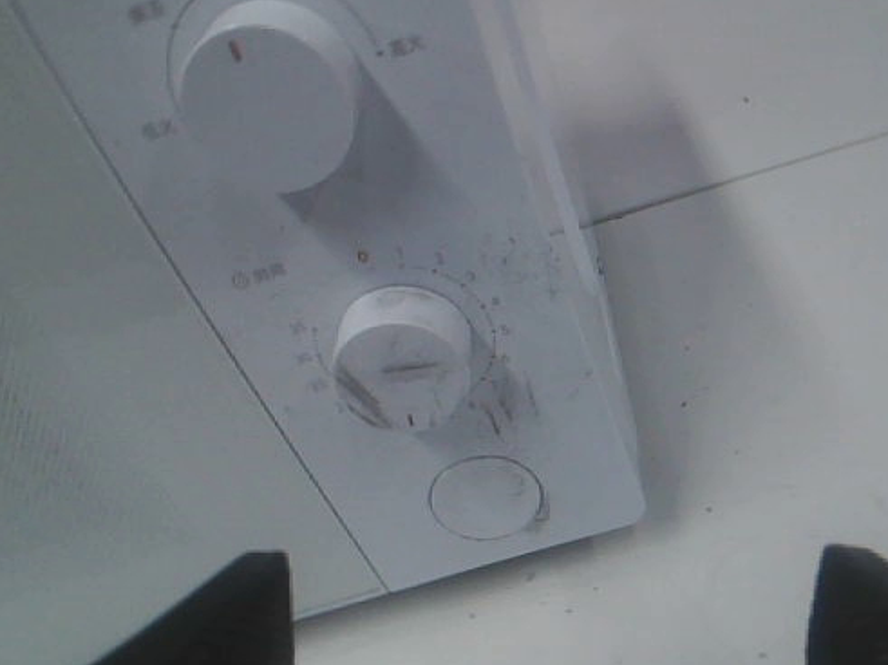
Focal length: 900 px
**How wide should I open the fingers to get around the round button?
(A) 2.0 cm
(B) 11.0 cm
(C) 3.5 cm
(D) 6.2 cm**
C

